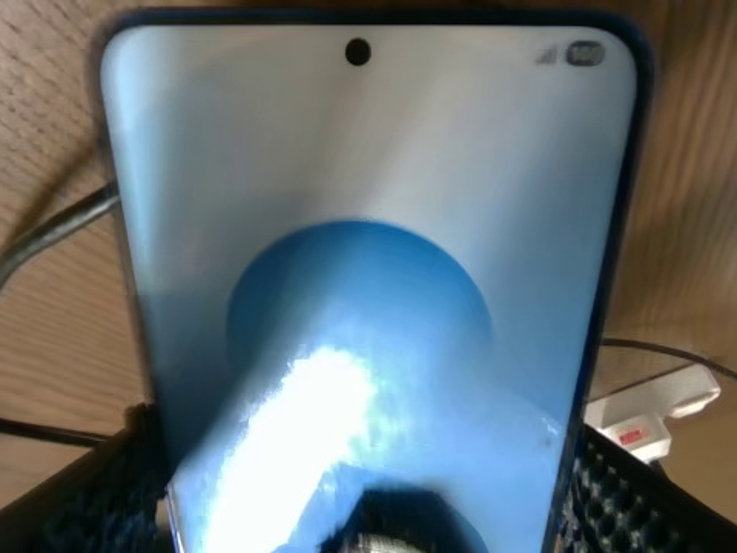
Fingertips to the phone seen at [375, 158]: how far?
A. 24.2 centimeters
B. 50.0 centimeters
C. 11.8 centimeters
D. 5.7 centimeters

D

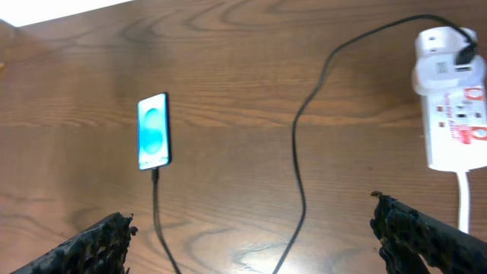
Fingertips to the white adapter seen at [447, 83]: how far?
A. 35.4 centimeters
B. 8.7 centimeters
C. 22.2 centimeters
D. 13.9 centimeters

A

